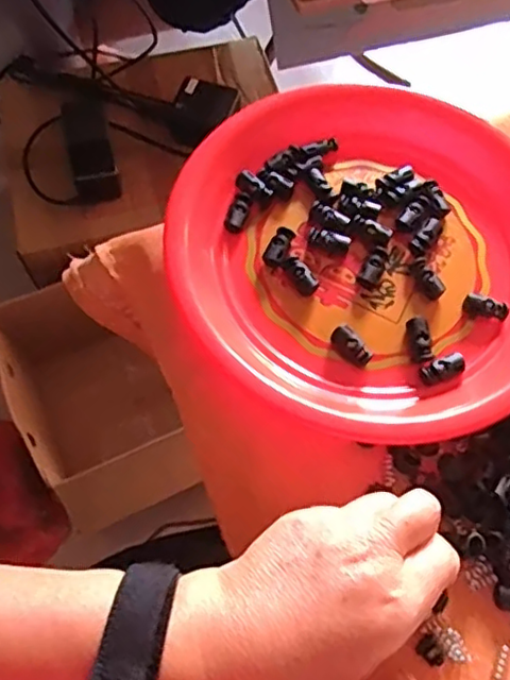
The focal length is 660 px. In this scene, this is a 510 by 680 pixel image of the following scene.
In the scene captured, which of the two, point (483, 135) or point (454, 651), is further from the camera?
point (483, 135)

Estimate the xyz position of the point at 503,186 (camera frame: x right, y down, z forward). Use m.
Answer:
(0.172, -0.107, 0.449)

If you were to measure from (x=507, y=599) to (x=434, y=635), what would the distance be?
0.05 metres

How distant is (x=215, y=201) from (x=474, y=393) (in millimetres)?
205

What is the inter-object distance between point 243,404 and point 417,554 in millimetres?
124

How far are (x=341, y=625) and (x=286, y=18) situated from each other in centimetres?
56.8

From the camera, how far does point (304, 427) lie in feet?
1.26

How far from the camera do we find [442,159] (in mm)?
461

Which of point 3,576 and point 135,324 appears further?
point 135,324

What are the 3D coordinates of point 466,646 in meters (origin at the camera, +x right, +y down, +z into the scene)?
(0.113, 0.163, 0.355)

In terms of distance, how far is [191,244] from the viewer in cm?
41.3

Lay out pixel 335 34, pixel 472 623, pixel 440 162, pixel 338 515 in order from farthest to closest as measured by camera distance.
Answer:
pixel 335 34
pixel 440 162
pixel 472 623
pixel 338 515

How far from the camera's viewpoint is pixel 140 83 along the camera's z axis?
88.6cm

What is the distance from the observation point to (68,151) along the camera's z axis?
795 millimetres

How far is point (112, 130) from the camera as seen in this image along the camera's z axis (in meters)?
0.84

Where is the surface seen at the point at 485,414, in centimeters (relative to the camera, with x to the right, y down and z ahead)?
(12.9, 4.2, 36.7)

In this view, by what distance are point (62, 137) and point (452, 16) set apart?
47.6 centimetres

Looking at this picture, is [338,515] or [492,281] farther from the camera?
[492,281]

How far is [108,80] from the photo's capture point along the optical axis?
854 millimetres

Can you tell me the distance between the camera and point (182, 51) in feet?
3.06

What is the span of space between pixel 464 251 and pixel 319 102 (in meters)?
0.14

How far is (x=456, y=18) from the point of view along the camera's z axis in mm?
705

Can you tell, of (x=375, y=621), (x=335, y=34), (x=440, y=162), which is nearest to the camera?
(x=375, y=621)
